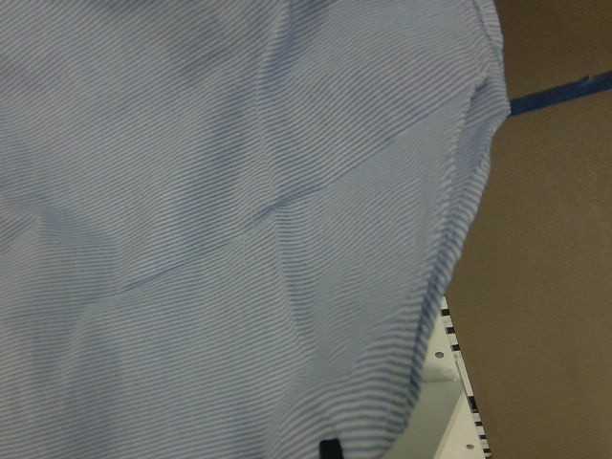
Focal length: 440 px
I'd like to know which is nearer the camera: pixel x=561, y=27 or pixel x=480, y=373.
pixel x=561, y=27
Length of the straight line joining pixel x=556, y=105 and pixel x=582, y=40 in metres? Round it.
0.04
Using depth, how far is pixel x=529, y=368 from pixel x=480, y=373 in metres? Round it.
0.04
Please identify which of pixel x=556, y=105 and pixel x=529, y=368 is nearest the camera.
pixel x=556, y=105
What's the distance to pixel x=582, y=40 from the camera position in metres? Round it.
0.24
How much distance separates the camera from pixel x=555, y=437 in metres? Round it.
0.40
